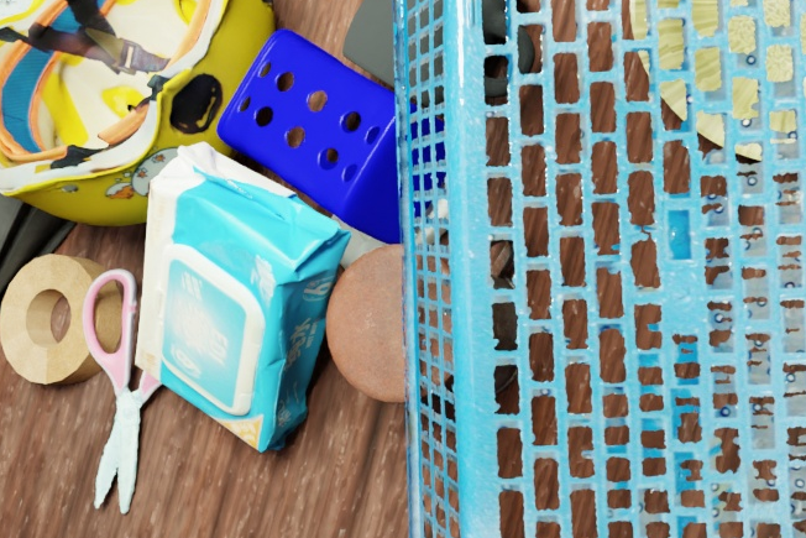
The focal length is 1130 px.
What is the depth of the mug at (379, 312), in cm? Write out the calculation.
Opposite edges: (500, 243), (373, 399)
Real size: about 11.8 cm
Size in the image = sqrt((500 - 373)^2 + (399 - 243)^2) = 201 px
Distance = focal length * real size / size in the image = 1130 * 11.8 / 201 = 66.3 cm
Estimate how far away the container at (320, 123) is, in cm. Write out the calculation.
Opposite edges: (217, 124), (401, 236)
Real size: about 13.2 cm
Size in the image = sqrt((401 - 217)^2 + (236 - 124)^2) = 215 px
Distance = focal length * real size / size in the image = 1130 * 13.2 / 215 = 69.4 cm
